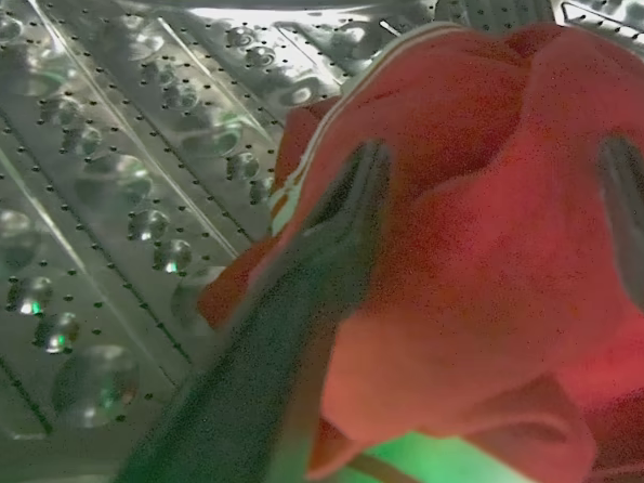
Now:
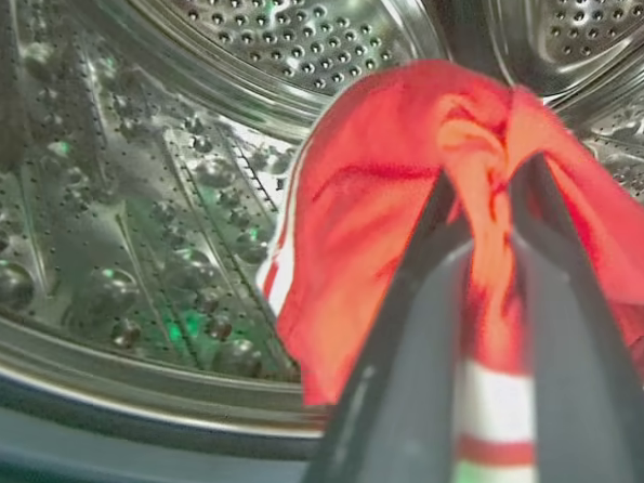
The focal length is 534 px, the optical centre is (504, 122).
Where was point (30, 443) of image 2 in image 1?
out of view
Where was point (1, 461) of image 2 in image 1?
out of view
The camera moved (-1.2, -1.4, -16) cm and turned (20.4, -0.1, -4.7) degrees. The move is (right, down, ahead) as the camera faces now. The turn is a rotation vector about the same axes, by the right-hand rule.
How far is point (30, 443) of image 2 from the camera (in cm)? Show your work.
Match in image 1: out of view, so can't triangulate
Depth ~ 14.2 cm
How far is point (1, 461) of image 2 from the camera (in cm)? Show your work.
Match in image 1: out of view, so can't triangulate
Depth ~ 13.3 cm
